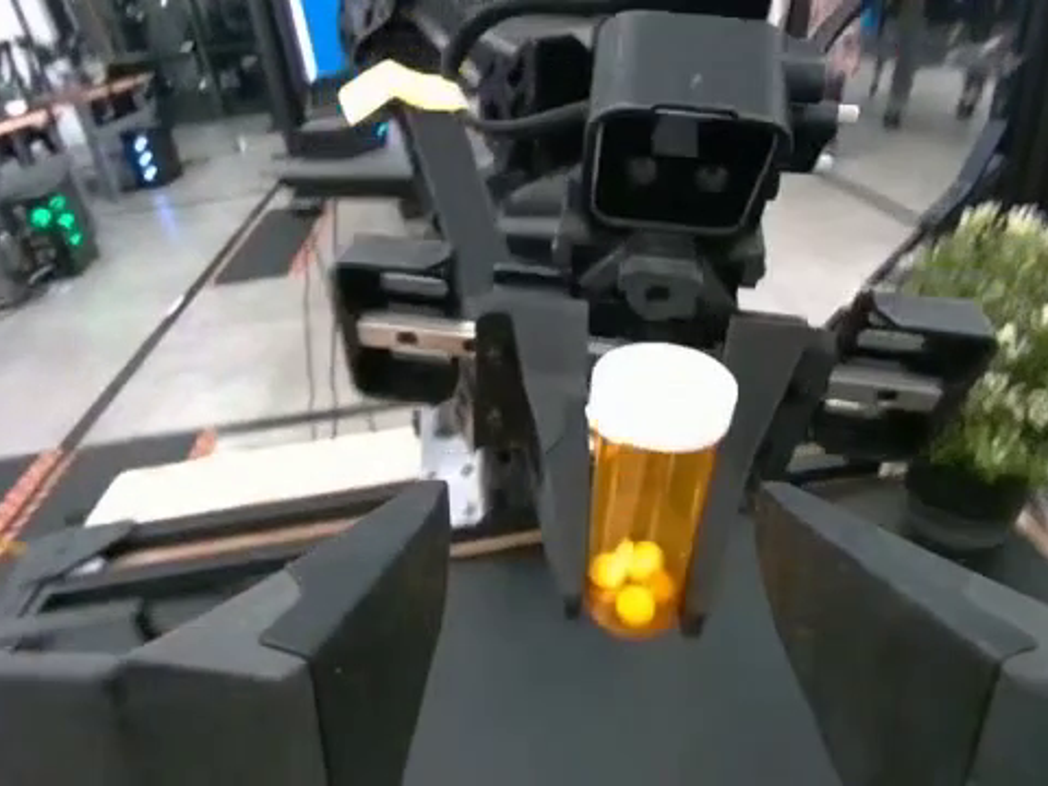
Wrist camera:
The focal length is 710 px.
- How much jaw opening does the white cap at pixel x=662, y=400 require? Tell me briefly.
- I'd estimate 2.6 cm.
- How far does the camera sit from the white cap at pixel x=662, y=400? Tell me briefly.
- I'd say 12.3 cm.
